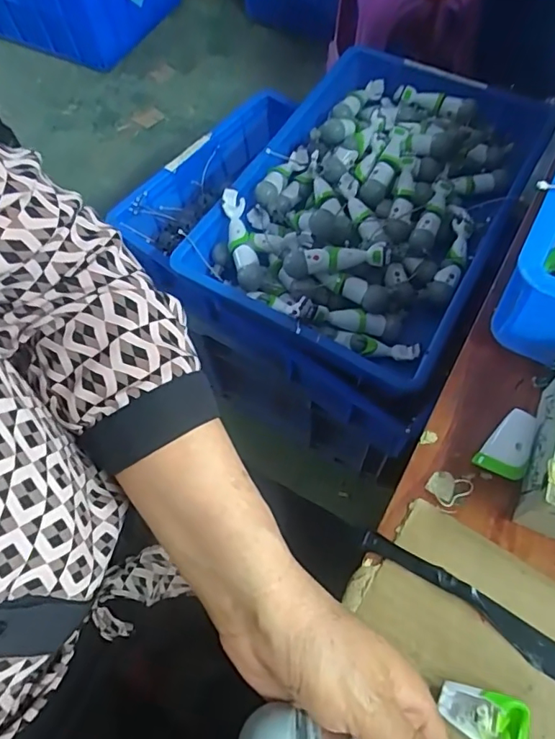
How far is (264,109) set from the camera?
957 millimetres

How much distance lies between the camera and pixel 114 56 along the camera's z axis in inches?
64.47

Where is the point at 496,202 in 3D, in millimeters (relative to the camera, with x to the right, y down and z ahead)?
(311, -238, 726)

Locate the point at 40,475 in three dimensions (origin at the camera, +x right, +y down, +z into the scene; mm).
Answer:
(-97, 43, 214)

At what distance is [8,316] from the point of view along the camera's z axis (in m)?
0.263

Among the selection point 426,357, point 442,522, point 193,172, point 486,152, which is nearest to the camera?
point 442,522

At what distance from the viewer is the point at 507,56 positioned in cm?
112.0

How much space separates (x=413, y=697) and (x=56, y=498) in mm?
185

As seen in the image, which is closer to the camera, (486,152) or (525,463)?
(525,463)

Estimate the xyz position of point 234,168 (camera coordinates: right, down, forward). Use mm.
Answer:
(-82, -383, 972)

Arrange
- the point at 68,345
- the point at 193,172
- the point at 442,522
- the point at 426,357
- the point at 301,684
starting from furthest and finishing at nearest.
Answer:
1. the point at 193,172
2. the point at 426,357
3. the point at 442,522
4. the point at 68,345
5. the point at 301,684

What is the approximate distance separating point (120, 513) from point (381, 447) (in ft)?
1.842

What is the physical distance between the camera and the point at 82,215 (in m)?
0.274

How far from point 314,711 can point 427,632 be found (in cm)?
9.0

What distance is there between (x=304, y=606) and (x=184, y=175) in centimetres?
83.8

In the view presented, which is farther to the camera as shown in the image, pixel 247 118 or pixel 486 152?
pixel 247 118

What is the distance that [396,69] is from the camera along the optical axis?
0.863 metres

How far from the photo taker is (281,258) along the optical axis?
69.4 cm

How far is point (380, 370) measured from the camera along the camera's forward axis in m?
0.633

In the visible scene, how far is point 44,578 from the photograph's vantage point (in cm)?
22.2

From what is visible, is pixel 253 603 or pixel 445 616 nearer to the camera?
pixel 253 603

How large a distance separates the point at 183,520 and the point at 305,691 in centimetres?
9.0

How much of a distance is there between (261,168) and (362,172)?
0.509 ft
